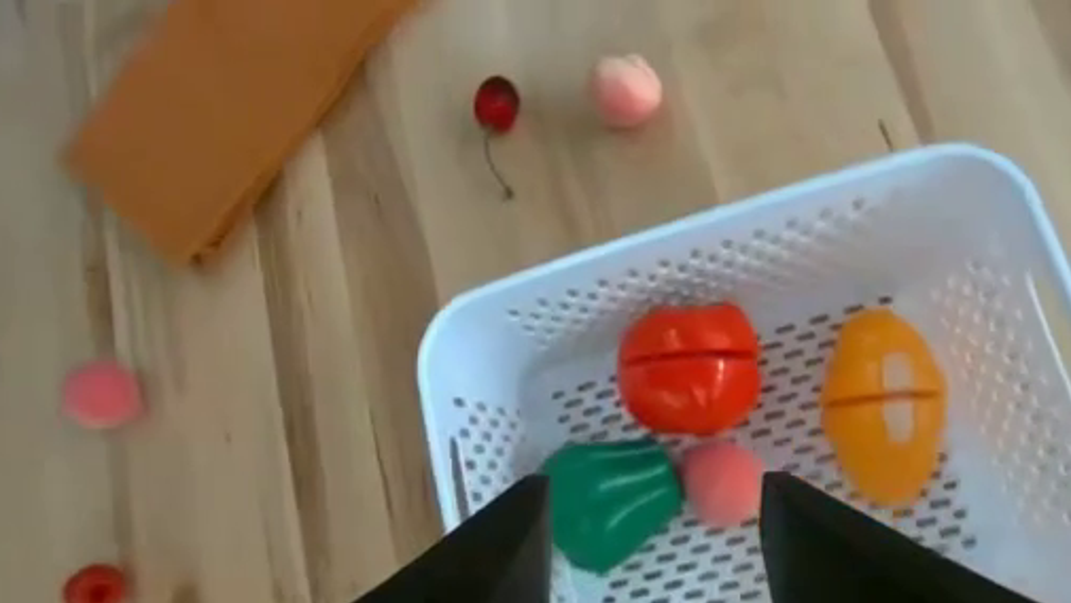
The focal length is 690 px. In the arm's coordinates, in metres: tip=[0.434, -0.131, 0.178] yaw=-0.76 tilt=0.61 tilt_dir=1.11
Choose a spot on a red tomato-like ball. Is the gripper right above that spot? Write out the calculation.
Red tomato-like ball: pixel (688, 372)
Going straight down, the gripper lands at: (713, 523)
Gap right in the picture ≈ -0.006 m
Gap up in the picture ≈ 0.051 m
Picture right, in the arm's axes = (cos(yaw), sin(yaw)) = (cos(-0.76), sin(-0.76)) = (0.725, -0.689)
Picture up, in the arm's axes = (-sin(yaw), cos(yaw)) = (0.689, 0.725)
Move = gap right * picture right + gap up * picture up = -0.006 * (0.725, -0.689) + 0.051 * (0.689, 0.725) = (0.031, 0.041) m
Target = tip + move = (0.434, -0.131) + (0.031, 0.041) = (0.465, -0.090) m
Length of the move = sqrt(0.031^2 + 0.041^2) = 0.051 m
Lined up (within 0.02 m)? 0.051 >= 0.02, so no
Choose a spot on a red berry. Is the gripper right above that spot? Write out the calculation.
Red berry: pixel (495, 96)
Going straight down, the gripper lands at: (713, 523)
Gap right in the picture ≈ -0.092 m
Gap up in the picture ≈ 0.191 m
Picture right, in the arm's axes = (cos(yaw), sin(yaw)) = (cos(-0.76), sin(-0.76)) = (0.725, -0.689)
Picture up, in the arm's axes = (-sin(yaw), cos(yaw)) = (0.689, 0.725)
Move = gap right * picture right + gap up * picture up = -0.092 * (0.725, -0.689) + 0.191 * (0.689, 0.725) = (0.065, 0.202) m
Target = tip + move = (0.434, -0.131) + (0.065, 0.202) = (0.499, 0.071) m
Length of the move = sqrt(0.065^2 + 0.202^2) = 0.212 m
Lined up (within 0.02 m)? 0.212 >= 0.02, so no
